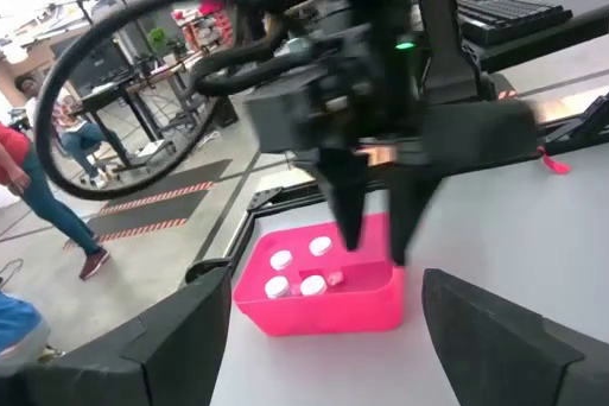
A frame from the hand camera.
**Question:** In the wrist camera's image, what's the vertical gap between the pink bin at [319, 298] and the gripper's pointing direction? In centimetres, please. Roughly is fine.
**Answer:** 15cm down.

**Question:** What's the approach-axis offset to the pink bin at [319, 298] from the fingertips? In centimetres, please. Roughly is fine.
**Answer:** Approx. 24cm.

